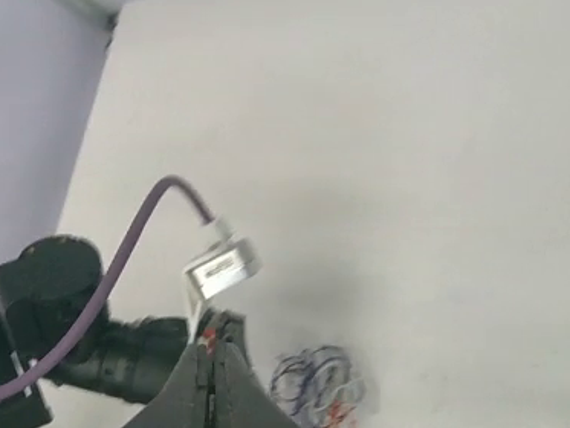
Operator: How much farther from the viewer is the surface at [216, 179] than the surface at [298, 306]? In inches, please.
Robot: about 4.7 in
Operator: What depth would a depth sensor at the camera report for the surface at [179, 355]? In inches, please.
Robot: about 15.9 in
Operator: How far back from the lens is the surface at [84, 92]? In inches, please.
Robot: about 39.1 in
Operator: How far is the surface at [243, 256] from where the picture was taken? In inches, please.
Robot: about 15.8 in
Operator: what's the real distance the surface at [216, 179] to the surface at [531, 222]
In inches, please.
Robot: about 14.0 in
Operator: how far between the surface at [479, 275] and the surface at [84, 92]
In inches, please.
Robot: about 28.8 in
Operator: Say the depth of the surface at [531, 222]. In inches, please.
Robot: about 20.3 in
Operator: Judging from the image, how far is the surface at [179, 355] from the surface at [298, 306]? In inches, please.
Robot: about 8.7 in
